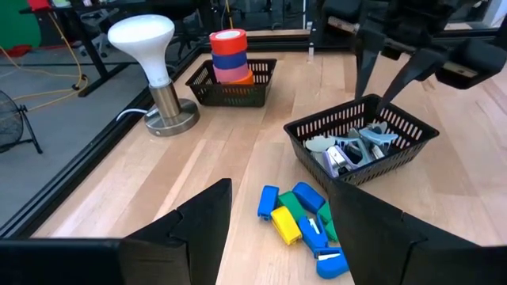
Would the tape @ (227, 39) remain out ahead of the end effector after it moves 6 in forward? yes
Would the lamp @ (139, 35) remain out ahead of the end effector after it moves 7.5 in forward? yes
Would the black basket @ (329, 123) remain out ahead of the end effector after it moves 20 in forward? no
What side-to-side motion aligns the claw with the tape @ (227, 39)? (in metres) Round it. Estimate: 0.06 m left.
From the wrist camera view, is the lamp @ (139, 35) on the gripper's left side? yes
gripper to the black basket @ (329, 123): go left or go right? Right, as far as I can tell.
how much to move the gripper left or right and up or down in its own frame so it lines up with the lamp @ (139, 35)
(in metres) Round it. Aligning the claw with the lamp @ (139, 35) in gripper coordinates takes 0.17 m left and 0.08 m up.
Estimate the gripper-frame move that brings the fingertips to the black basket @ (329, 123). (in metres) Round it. Shift 0.09 m right, 0.04 m down and 0.26 m forward.
